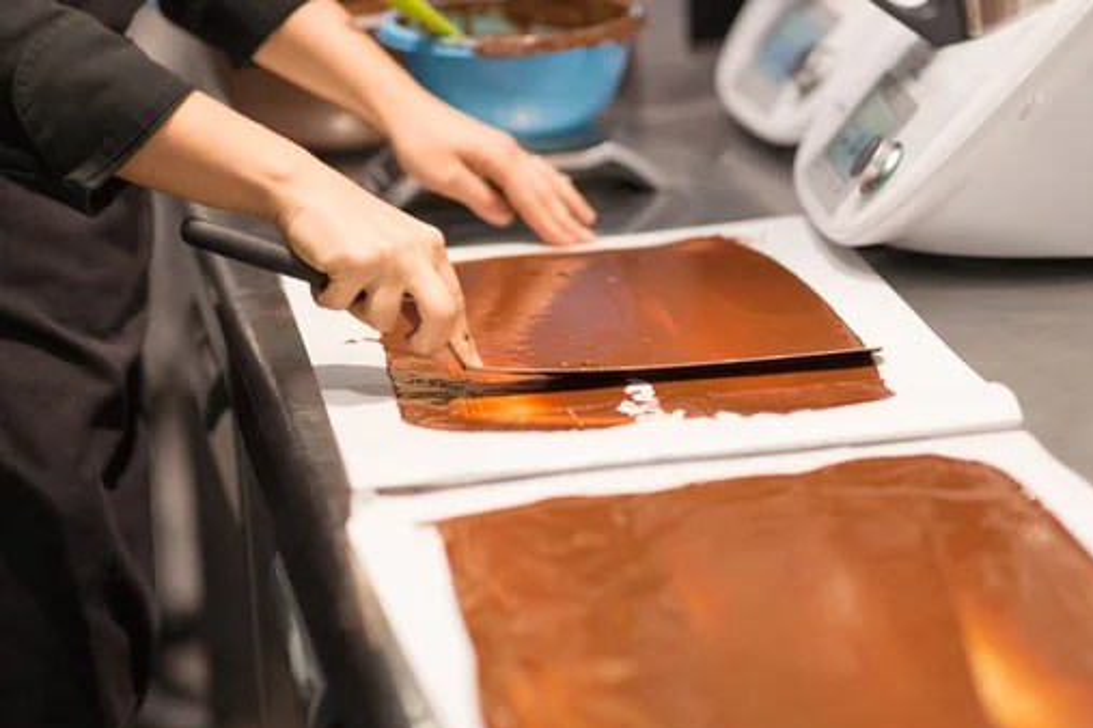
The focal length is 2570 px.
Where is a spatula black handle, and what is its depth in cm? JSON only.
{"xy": [248, 250], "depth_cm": 149.5}
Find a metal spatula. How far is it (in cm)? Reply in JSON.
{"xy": [621, 373], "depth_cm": 152.3}
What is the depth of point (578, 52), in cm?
190.3
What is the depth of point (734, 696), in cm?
120.3
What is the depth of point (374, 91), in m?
1.81
